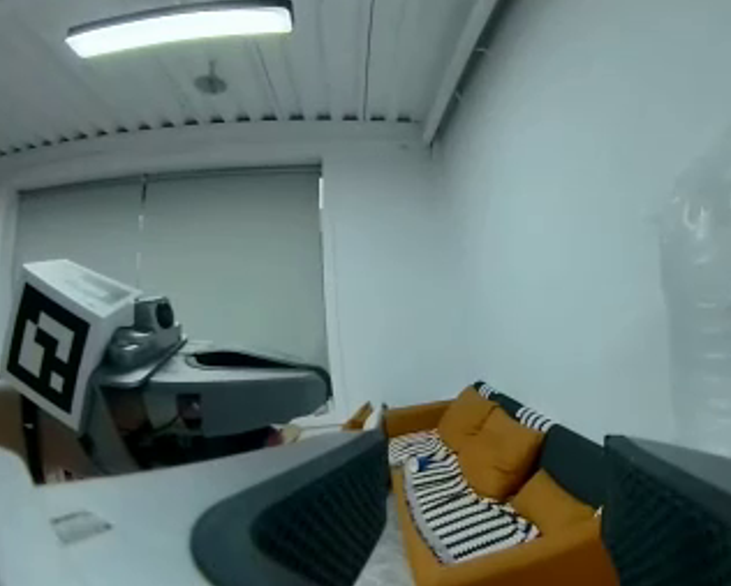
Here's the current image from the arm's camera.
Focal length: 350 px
Q: I want to know how far the spot at pixel (382, 128) is from the camera. Give it in cm.
A: 292cm.
Q: Looking at this photo, is the spot at pixel (609, 390) or the spot at pixel (197, 123) farther from where the picture was taken?
A: The spot at pixel (197, 123).
Q: Find the distance between the spot at pixel (315, 316) and the camera. Give it in cm.
A: 308cm.
Q: Tell me the distance from the viewpoint to the spot at pixel (470, 258). Give it in cm.
A: 225cm.
Q: Check the photo: how much farther is the spot at pixel (213, 332) than the spot at pixel (521, 89)? Give it in cm.
A: 181cm.
